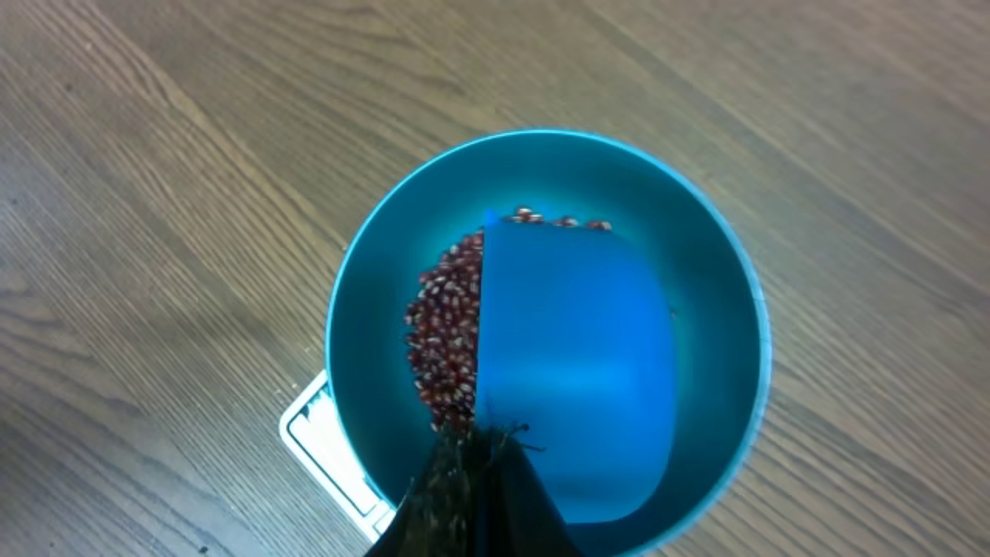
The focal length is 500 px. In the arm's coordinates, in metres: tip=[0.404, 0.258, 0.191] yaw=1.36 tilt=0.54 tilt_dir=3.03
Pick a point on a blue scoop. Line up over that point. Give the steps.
Blue scoop: at (576, 338)
Going straight down, the gripper lands at: (513, 373)
Gap right in the picture ≈ 0.018 m
Gap up in the picture ≈ 0.022 m
Picture right, in the arm's axes = (cos(yaw), sin(yaw)) = (cos(1.36), sin(1.36)) = (0.209, 0.978)
Picture up, in the arm's axes = (-sin(yaw), cos(yaw)) = (-0.978, 0.209)
Move = gap right × picture right + gap up × picture up = 0.018 × (0.209, 0.978) + 0.022 × (-0.978, 0.209) = (-0.018, 0.022) m
Target = tip + move = (0.404, 0.258) + (-0.018, 0.022) = (0.386, 0.280) m
Length of the move = √((-0.018)² + 0.022²) = 0.028 m
Already lined up (within 0.02 m)? 0.028 ≥ 0.02, so no
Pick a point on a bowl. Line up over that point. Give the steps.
Bowl: at (559, 170)
Going straight down, the gripper lands at: (513, 373)
Gap right in the picture ≈ 0.022 m
Gap up in the picture ≈ 0.094 m
Picture right, in the arm's axes = (cos(yaw), sin(yaw)) = (cos(1.36), sin(1.36)) = (0.209, 0.978)
Picture up, in the arm's axes = (-sin(yaw), cos(yaw)) = (-0.978, 0.209)
Move = gap right × picture right + gap up × picture up = 0.022 × (0.209, 0.978) + 0.094 × (-0.978, 0.209) = (-0.087, 0.041) m
Target = tip + move = (0.404, 0.258) + (-0.087, 0.041) = (0.317, 0.299) m
Length of the move = √((-0.087)² + 0.041²) = 0.096 m
Already lined up (within 0.02 m)? 0.096 ≥ 0.02, so no
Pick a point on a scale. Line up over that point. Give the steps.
Scale: at (311, 430)
Going straight down, the gripper lands at: (513, 373)
Gap right in the picture ≈ -0.113 m
Gap up in the picture ≈ -0.033 m
Picture right, in the arm's axes = (cos(yaw), sin(yaw)) = (cos(1.36), sin(1.36)) = (0.209, 0.978)
Picture up, in the arm's axes = (-sin(yaw), cos(yaw)) = (-0.978, 0.209)
Move = gap right × picture right + gap up × picture up = -0.113 × (0.209, 0.978) + (-0.033) × (-0.978, 0.209) = (0.009, -0.117) m
Target = tip + move = (0.404, 0.258) + (0.009, -0.117) = (0.413, 0.141) m
Length of the move = √(0.009² + (-0.117)²) = 0.117 m
Already lined up (within 0.02 m)? 0.117 ≥ 0.02, so no
